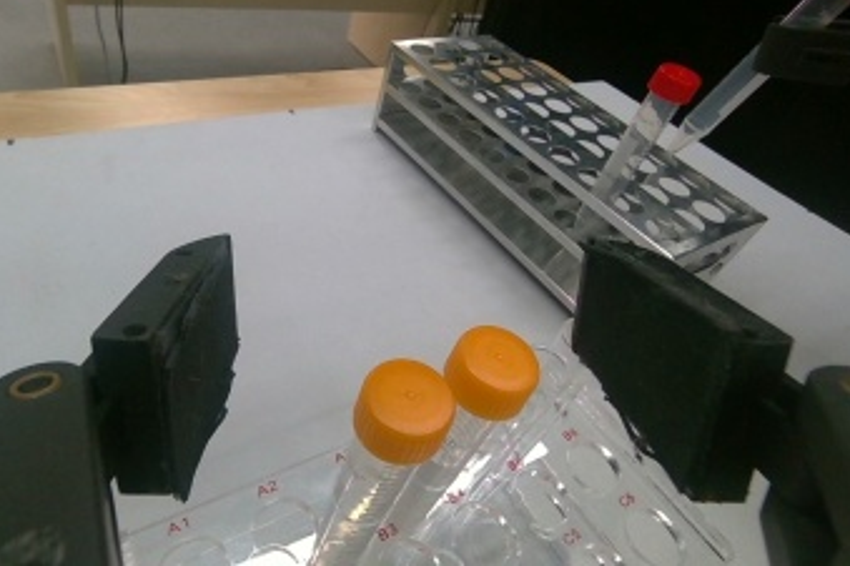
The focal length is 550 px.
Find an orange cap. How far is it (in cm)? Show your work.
Position in the image: (404, 406)
Edges: (386, 458), (422, 364)
Size in the image = √((422 - 386)² + (458 - 364)²) = 101 px
Actual size ≈ 2.1 cm
Distance from the camera = focal length · actual size / size in the image = 550 · 2.1 / 101 = 11.4 cm
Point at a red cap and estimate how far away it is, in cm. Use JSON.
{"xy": [673, 83], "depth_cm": 26.4}
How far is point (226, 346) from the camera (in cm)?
9.4
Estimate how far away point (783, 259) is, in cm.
41.8
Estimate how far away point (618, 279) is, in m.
0.092
